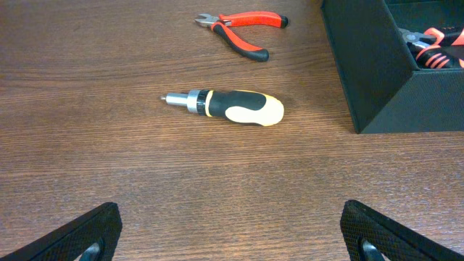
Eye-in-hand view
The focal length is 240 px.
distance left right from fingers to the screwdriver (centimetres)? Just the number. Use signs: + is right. 1.0
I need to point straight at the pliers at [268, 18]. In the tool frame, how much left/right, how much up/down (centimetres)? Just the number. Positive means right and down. [4.2, -7.0]
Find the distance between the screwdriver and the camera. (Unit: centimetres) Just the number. 19.7
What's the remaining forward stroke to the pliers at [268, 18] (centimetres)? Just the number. 23.7
